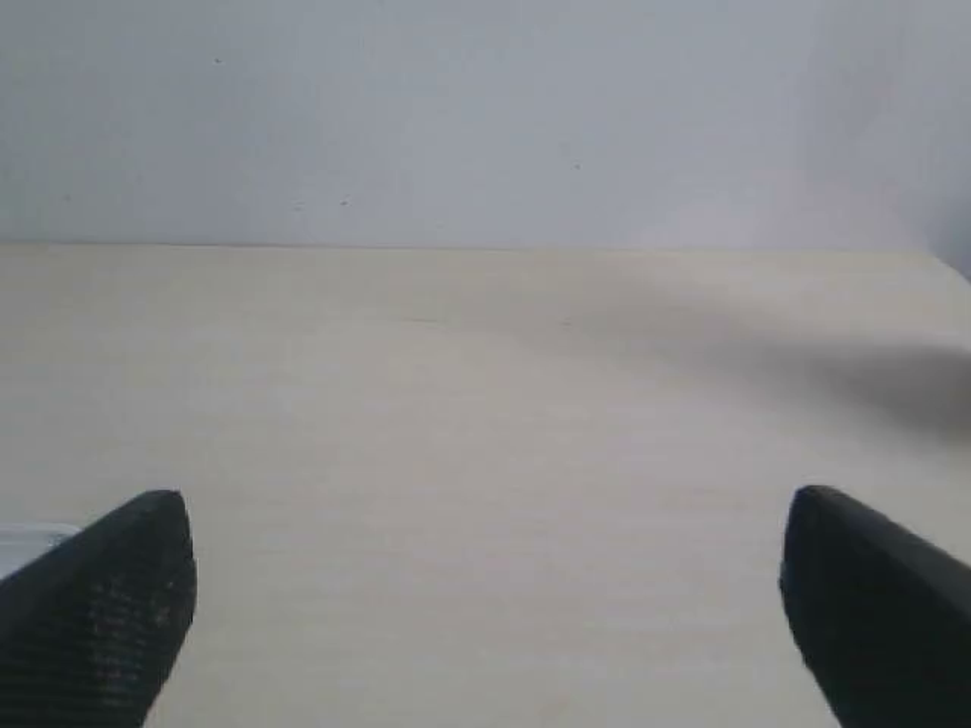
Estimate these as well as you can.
L/R of the tray at column 29, row 536 w.r.t. gripper	Left
the tray at column 29, row 536 forward offset from fingertips along the approach axis	21 centimetres
